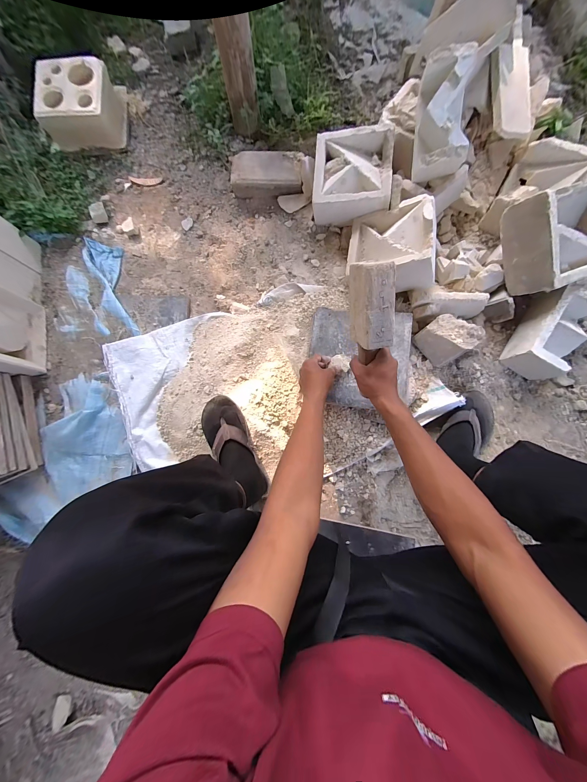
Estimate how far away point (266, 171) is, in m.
0.740
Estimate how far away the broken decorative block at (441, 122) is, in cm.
60.9
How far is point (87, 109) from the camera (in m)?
0.793
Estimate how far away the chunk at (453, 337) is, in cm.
64.1
